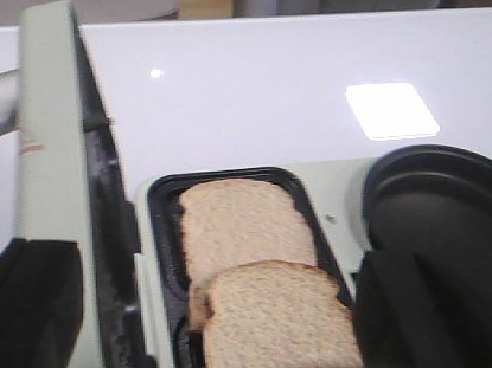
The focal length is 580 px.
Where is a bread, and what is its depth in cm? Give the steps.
Location: (238, 220)
Edges: (186, 256), (313, 245)
Size in the image = sqrt((313 - 186)**2 + (256 - 245)**2) = 127 px
Actual size ~ 9.8 cm
Distance = focal length * actual size / size in the image = 580 * 9.8 / 127 = 44.8 cm
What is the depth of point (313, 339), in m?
0.38
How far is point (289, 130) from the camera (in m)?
0.64
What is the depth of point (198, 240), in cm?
43.9
